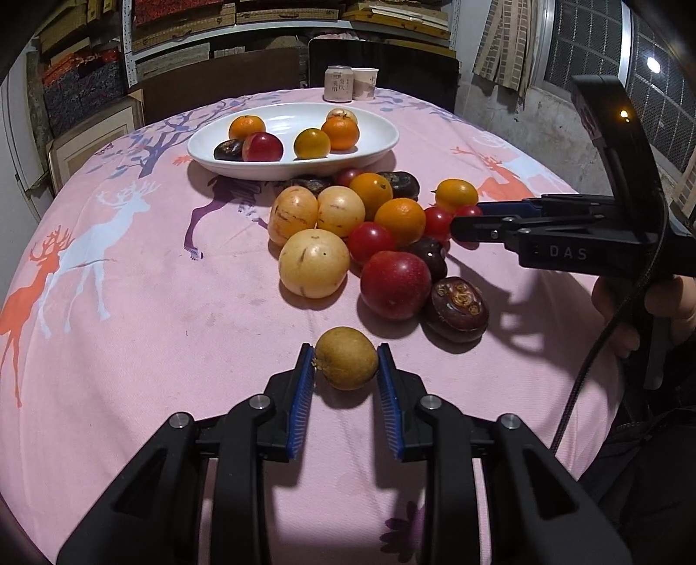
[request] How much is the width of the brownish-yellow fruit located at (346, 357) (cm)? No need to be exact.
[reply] 3 cm
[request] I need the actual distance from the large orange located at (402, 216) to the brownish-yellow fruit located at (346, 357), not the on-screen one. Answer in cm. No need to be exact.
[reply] 11 cm
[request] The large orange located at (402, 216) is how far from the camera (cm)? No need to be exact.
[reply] 17 cm
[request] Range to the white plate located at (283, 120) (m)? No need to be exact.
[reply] 0.35 m
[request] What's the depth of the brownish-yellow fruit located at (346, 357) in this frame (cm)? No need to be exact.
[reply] 10 cm
